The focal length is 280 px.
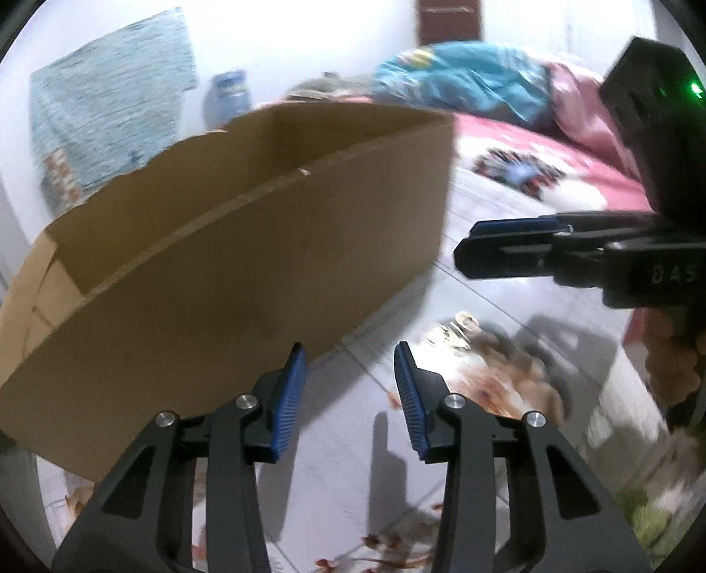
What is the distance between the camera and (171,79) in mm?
1180

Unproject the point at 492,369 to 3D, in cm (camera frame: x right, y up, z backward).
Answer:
(8.3, -5.0, -14.6)

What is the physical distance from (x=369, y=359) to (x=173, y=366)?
109 mm

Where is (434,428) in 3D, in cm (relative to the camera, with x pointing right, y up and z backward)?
(2.2, -3.8, -6.5)

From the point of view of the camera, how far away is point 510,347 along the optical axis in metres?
0.15

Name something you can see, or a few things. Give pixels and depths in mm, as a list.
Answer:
- flowered bedsheet (519, 173): 275 mm
- jewelry (458, 331): 168 mm
- cardboard box (241, 275): 91 mm

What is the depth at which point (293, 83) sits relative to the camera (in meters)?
1.74

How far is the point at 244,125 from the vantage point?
0.25 m

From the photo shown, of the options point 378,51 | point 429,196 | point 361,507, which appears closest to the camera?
point 361,507

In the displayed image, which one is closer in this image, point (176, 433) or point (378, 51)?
point (176, 433)

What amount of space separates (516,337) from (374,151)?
14.4 centimetres

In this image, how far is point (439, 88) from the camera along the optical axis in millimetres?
525

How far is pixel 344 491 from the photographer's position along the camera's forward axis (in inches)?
4.25

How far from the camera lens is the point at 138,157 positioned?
1.34 metres

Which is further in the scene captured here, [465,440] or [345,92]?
[345,92]

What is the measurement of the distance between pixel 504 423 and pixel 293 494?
0.11m

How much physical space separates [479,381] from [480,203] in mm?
178

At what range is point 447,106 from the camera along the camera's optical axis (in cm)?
53.8
